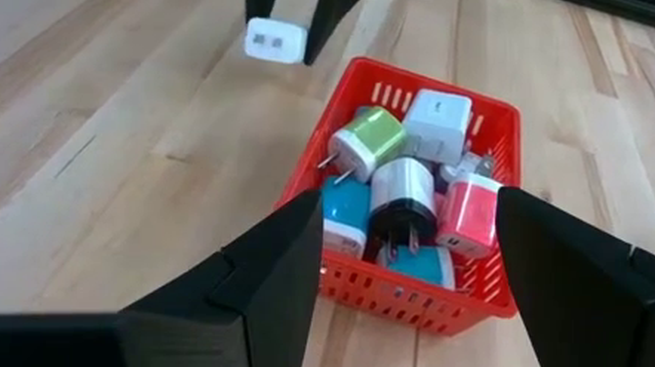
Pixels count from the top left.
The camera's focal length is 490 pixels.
1. Are my finger tips less than 130 millimeters off from the white plug at pixel (x=274, y=42)? (yes/no)
No
2. Say the depth of the red tray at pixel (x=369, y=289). Reply in plain English.
The z-distance from the camera to the red tray is 221 millimeters.
3. Approach-axis distance from fingertips to the pink-and-white power adapter at pixel (x=469, y=212), please. Reply in plain English.
The approach depth from the fingertips to the pink-and-white power adapter at pixel (x=469, y=212) is about 114 millimeters.
4. How big a vertical shift, in the end effector's frame, aims the gripper at the red tray? Reply in plain English.
The gripper's vertical error to the red tray, expressed in its own frame, is 90 millimeters down.
